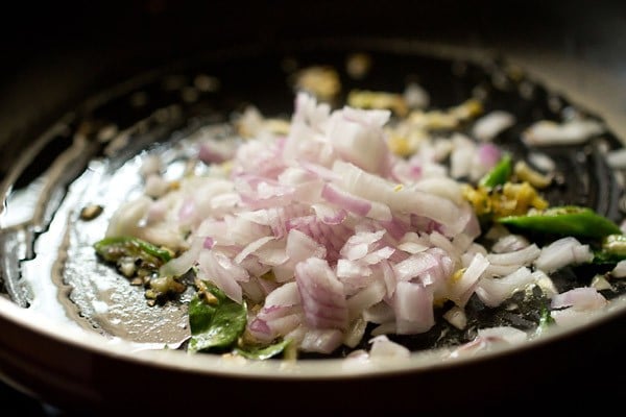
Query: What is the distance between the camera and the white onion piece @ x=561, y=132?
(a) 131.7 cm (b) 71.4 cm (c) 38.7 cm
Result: c
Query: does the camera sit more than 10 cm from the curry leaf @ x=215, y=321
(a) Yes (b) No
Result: a
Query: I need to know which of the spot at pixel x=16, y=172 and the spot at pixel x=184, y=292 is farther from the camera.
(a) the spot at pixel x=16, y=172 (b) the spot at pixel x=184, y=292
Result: a
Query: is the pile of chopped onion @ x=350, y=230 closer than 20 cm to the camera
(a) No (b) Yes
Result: a
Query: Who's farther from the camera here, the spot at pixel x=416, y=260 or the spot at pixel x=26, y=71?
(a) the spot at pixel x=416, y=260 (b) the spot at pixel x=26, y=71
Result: b
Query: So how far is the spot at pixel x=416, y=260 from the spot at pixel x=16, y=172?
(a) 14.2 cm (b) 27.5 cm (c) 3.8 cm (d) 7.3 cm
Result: a
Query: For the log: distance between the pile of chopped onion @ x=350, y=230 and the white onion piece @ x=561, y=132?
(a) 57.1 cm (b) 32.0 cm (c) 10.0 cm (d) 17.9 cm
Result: c
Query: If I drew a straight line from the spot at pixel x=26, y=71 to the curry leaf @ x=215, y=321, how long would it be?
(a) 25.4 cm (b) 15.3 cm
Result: b
